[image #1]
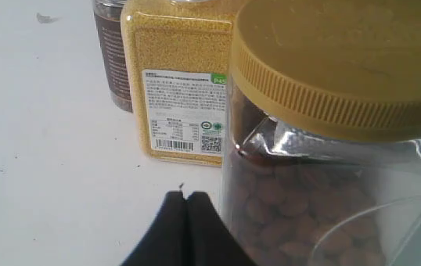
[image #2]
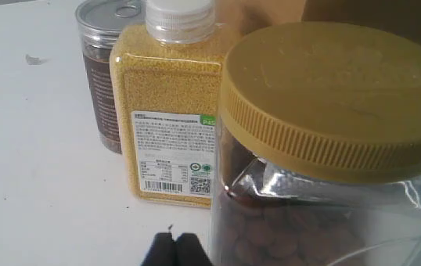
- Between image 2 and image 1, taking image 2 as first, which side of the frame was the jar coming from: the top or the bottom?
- the bottom
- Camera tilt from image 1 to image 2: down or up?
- up
